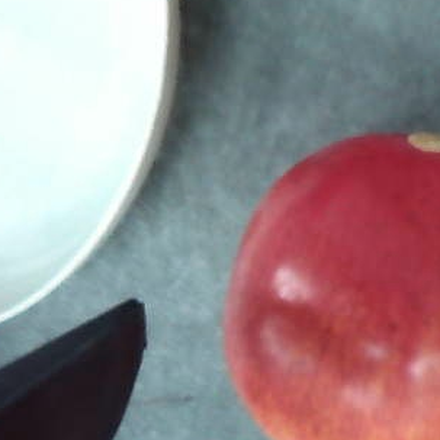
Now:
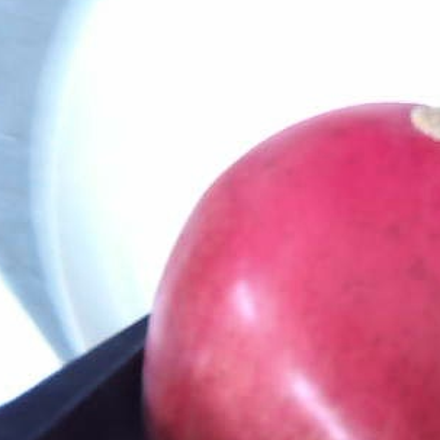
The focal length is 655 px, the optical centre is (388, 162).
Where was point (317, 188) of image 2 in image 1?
moved
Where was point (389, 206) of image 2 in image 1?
moved
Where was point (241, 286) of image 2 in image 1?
moved
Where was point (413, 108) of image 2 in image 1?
moved
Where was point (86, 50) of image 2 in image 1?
out of view
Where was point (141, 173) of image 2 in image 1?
out of view
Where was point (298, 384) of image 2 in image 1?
moved
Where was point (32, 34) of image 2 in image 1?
out of view
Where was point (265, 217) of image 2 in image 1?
moved
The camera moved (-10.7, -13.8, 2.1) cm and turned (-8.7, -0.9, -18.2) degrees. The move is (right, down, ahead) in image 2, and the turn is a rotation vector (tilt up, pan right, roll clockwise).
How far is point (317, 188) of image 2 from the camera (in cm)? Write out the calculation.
Match in image 1: it moved, so can't triangulate
Depth by eye: about 8.4 cm
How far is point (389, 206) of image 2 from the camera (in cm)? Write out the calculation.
Match in image 1: it moved, so can't triangulate
Depth by eye: about 8.1 cm
